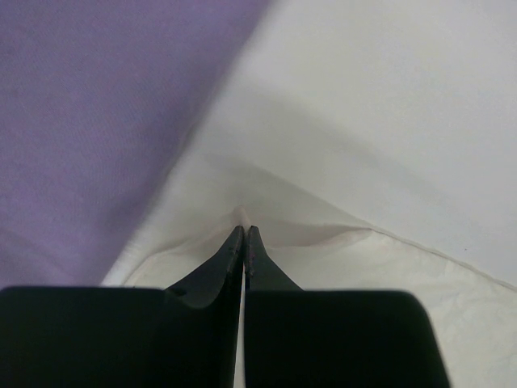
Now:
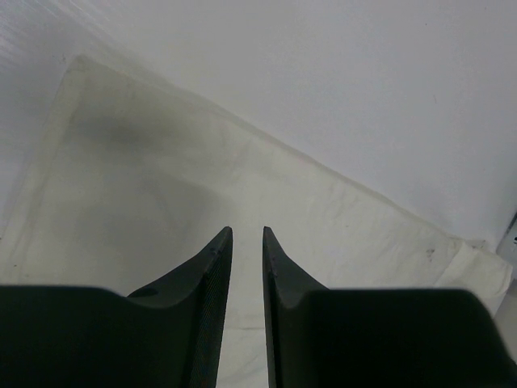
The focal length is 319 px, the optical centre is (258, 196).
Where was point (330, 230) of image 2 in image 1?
out of view
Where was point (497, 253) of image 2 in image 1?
out of view
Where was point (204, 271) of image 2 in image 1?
on the gripper
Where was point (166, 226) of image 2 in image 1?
out of view
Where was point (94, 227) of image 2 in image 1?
out of view
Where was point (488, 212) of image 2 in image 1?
out of view
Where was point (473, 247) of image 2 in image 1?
out of view
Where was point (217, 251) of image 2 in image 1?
on the gripper
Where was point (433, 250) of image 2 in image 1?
out of view
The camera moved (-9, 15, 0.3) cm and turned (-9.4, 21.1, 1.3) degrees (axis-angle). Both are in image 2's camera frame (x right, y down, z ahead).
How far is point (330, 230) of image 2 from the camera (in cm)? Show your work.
In image 1: out of view, so can't triangulate
Depth by eye: about 28.5 cm
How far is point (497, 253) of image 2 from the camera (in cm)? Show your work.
In image 1: out of view, so can't triangulate
Depth by eye: about 58.6 cm
